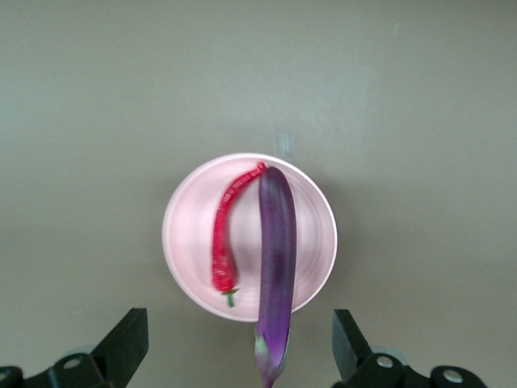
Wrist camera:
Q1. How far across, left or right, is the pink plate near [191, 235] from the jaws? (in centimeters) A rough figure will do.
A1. 7 centimeters to the left

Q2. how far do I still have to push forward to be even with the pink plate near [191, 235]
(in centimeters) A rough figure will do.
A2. roughly 21 centimeters

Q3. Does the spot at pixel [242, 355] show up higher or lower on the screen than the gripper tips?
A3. lower

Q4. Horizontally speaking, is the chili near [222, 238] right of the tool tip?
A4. no

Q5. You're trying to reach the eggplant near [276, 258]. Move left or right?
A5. right

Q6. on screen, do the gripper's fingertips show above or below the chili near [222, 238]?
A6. below

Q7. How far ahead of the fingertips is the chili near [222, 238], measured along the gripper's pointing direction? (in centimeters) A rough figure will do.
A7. roughly 21 centimeters

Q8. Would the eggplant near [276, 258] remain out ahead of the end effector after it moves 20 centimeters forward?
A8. no

